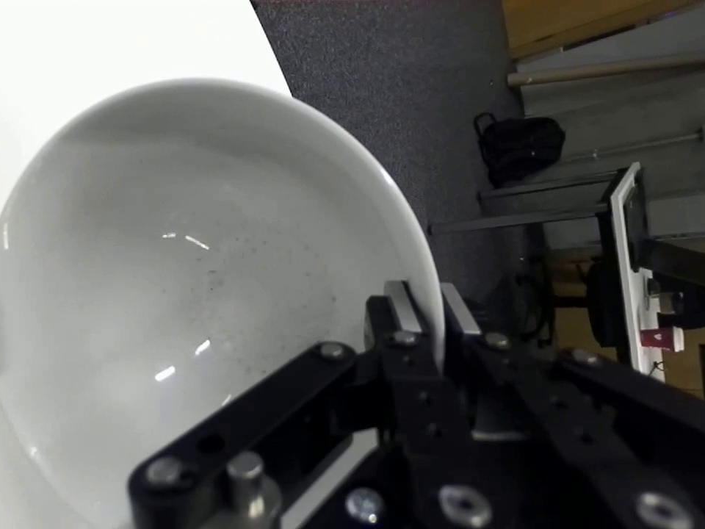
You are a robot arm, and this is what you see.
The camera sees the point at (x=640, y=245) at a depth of 2.17 meters.
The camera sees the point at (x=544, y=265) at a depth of 3.68 meters.
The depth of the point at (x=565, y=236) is 3.73 meters.
